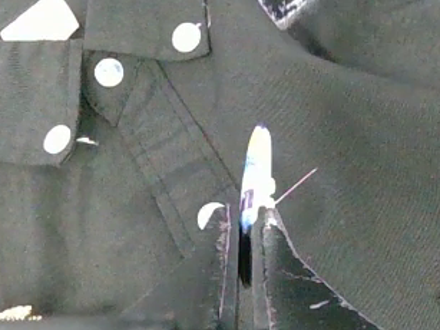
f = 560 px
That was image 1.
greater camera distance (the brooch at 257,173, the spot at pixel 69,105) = The spot at pixel 69,105.
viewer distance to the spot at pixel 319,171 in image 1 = 205 millimeters.
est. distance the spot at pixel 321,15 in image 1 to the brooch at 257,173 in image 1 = 107 millimeters.
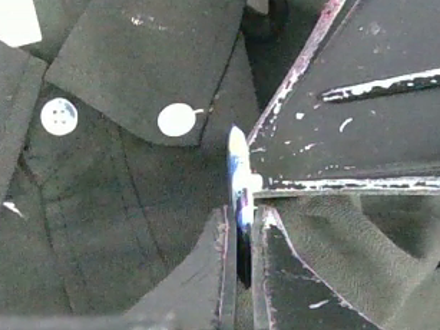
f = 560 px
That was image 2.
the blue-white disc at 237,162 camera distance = 142 millimeters.
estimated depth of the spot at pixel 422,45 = 119 millimeters.
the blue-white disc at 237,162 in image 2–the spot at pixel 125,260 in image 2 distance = 68 millimeters.
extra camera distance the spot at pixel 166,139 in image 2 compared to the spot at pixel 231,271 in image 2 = 98 millimeters.
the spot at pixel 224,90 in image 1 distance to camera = 220 millimeters.
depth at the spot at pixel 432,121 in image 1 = 200 millimeters.
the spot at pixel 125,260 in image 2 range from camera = 189 millimeters.
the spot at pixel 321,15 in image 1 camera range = 222 millimeters.
